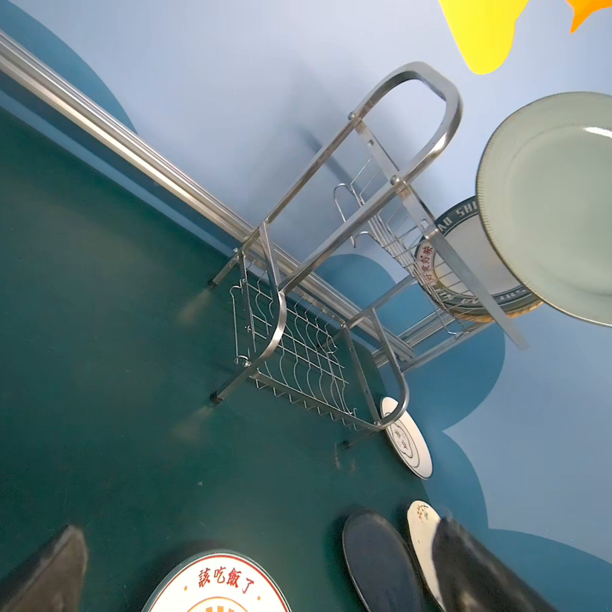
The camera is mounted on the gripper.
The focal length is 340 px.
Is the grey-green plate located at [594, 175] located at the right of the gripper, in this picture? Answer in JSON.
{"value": true}
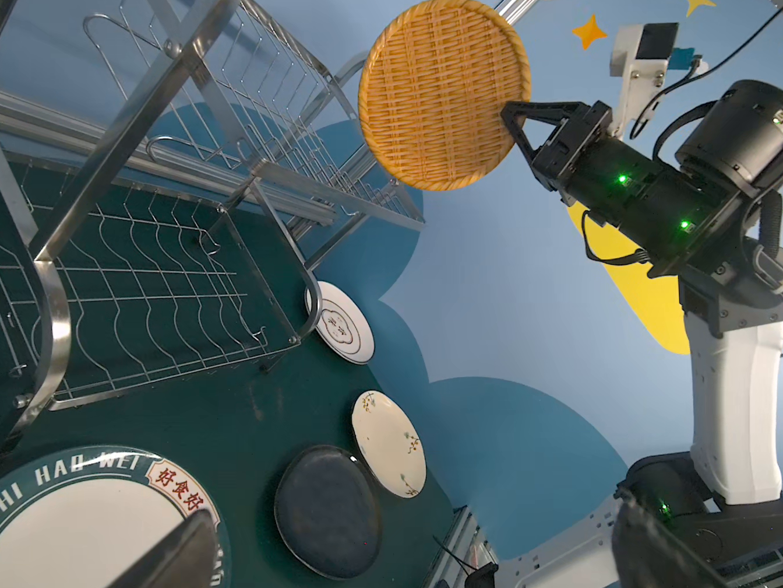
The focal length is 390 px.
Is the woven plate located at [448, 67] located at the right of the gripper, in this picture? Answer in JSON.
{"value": true}
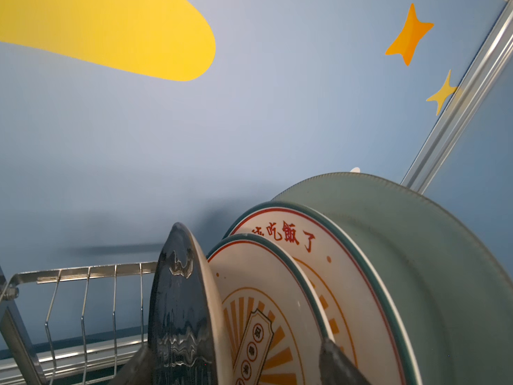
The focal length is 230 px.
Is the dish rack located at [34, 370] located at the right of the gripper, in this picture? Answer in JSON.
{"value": false}
